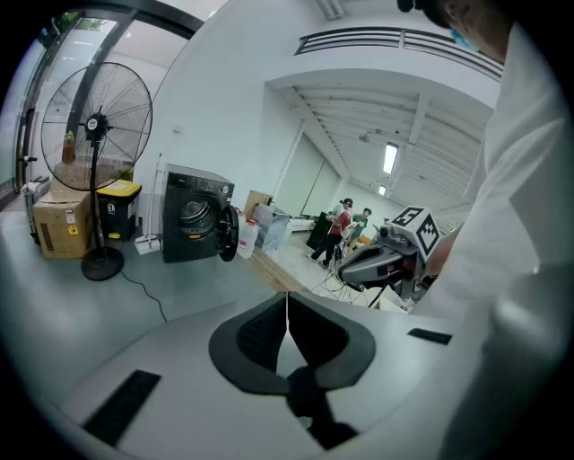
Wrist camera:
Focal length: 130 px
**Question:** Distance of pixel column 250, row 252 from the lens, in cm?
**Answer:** 184.9 cm

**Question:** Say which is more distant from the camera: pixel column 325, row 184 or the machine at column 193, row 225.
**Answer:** pixel column 325, row 184

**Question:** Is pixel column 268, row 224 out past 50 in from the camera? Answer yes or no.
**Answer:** yes

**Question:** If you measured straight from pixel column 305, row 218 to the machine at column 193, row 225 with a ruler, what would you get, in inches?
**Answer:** 153.7 in

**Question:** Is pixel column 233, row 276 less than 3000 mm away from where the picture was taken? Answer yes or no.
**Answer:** yes

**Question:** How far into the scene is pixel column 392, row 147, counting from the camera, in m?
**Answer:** 1.580 m

